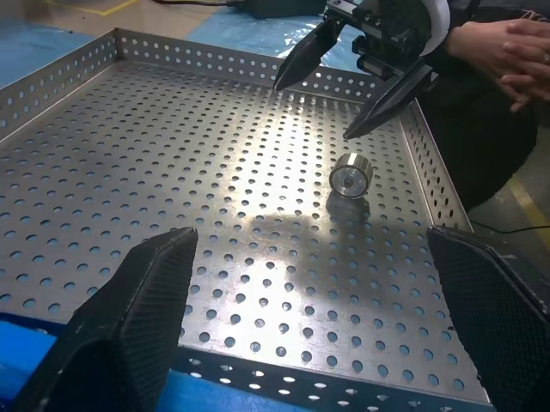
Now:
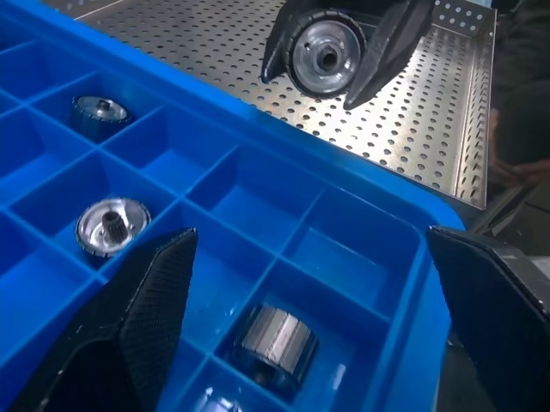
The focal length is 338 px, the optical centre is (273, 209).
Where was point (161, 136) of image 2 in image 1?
out of view
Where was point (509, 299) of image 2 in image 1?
on the gripper
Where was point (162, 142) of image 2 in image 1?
out of view
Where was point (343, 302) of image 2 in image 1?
out of view
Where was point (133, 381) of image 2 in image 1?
on the gripper
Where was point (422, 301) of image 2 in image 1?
out of view
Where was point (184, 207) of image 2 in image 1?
out of view
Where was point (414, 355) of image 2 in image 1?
out of view
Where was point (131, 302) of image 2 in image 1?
on the gripper
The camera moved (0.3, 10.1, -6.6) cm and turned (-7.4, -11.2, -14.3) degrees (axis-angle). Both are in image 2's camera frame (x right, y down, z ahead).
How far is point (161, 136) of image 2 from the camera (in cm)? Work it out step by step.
Same point in image 1: out of view, so can't triangulate
Depth ≈ 20.9 cm
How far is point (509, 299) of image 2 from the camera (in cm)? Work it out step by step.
Same point in image 1: it moves with the camera, so can't triangulate
Depth ≈ 6.5 cm
